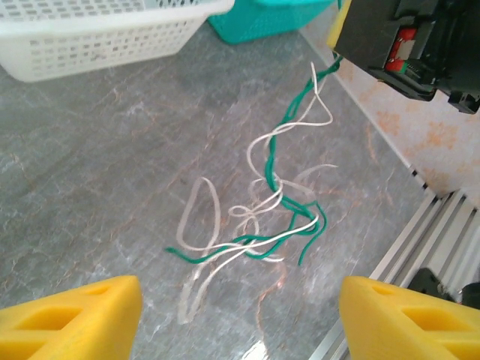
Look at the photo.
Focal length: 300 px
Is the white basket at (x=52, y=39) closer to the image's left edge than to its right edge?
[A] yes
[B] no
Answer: [A]
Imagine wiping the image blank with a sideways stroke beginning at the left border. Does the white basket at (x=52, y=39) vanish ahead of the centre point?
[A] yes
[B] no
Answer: [A]
